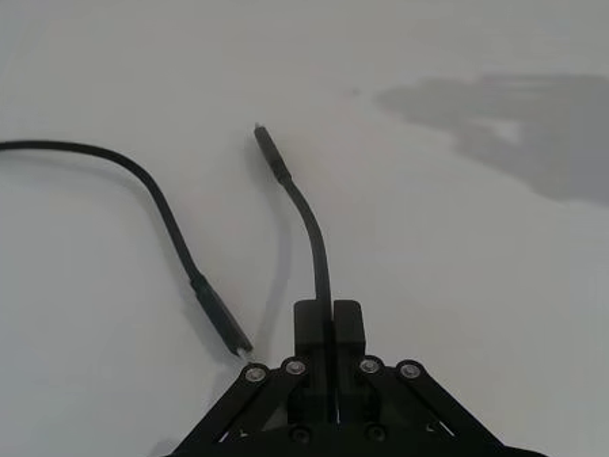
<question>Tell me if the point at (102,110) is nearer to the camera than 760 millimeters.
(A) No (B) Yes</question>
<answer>B</answer>
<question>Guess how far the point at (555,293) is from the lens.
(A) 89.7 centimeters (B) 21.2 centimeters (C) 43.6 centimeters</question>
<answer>B</answer>
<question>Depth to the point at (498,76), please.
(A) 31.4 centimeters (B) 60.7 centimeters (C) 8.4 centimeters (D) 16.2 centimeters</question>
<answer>A</answer>
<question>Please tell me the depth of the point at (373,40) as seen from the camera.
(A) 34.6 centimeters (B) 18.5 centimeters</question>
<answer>A</answer>
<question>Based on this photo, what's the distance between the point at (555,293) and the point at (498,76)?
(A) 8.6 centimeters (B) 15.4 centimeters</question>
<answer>B</answer>
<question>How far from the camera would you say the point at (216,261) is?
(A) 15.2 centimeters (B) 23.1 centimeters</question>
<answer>B</answer>
